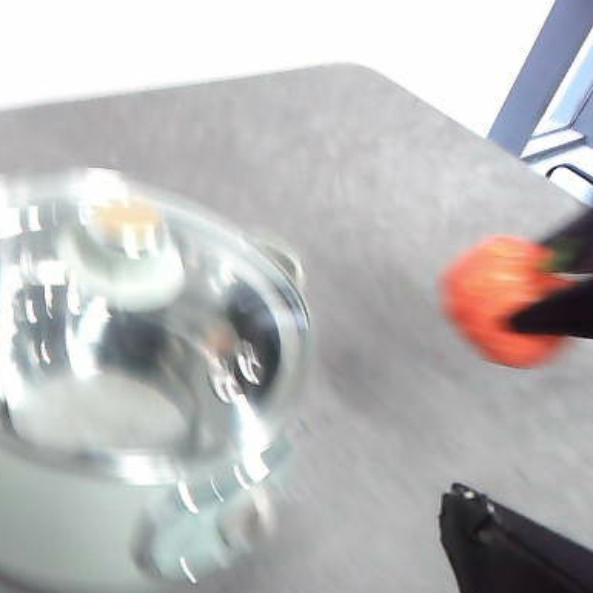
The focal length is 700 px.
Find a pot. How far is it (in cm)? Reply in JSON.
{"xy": [77, 462], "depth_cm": 32.7}
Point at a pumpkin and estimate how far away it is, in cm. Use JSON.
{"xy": [492, 299], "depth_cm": 42.0}
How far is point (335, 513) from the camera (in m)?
0.508
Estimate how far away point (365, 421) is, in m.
0.578
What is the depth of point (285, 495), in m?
0.511
